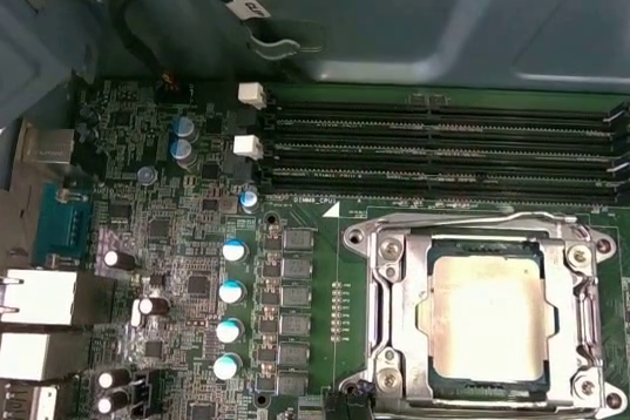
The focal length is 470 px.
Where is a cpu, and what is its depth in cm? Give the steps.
Location: (486, 317)
Edge pixels: (418, 314), (548, 322)
Apparent size = √((548 − 418)² + (322 − 314)²) = 130 px
Physical size ≈ 4.6 cm
Distance = focal length × physical size / apparent size = 470 × 4.6 / 130 = 16.6 cm
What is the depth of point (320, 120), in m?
0.185
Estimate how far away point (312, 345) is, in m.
0.171
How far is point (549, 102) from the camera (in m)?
0.186
